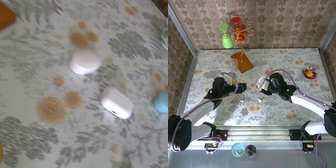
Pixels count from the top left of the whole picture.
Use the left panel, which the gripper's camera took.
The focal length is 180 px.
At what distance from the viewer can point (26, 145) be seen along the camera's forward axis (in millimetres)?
228

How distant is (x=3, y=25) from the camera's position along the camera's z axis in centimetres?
29.4

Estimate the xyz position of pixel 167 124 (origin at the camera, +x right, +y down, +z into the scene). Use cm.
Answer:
(16.8, 8.2, 36.4)

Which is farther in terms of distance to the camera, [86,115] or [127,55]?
[127,55]

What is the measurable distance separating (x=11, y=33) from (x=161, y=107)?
31.1cm

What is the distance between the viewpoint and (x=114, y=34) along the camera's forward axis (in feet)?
1.478

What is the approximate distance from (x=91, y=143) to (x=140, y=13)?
0.494 meters

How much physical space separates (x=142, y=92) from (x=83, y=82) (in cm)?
13.8

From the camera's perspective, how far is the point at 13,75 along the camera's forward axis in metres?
0.269

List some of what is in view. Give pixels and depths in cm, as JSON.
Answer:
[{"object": "pale blue case", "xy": [166, 102], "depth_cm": 36.0}, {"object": "round white case", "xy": [85, 61], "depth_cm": 31.5}, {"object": "boxy white case", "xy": [116, 102], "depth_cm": 30.3}]

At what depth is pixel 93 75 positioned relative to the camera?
34.2cm

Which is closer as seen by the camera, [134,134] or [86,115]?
[86,115]

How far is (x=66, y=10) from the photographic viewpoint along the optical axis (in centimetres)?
41.4

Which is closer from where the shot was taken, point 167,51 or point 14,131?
point 14,131

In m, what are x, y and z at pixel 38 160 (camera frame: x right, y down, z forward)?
(-0.055, 0.091, 0.225)

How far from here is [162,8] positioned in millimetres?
750

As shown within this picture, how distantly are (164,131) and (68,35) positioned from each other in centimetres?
26.5

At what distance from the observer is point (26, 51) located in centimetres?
30.3
